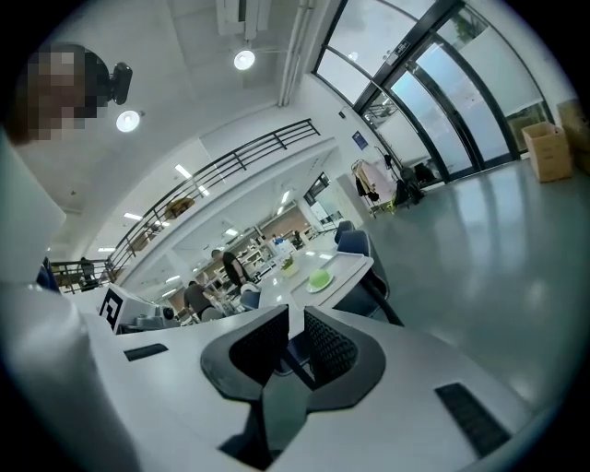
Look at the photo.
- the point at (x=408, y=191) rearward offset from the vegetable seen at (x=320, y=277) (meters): 1.81
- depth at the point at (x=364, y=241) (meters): 0.70
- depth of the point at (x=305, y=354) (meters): 0.67
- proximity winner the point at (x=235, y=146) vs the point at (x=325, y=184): point at (x=235, y=146)
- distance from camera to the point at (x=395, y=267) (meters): 1.44
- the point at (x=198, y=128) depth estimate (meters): 2.83
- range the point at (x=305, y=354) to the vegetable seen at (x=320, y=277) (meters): 0.49
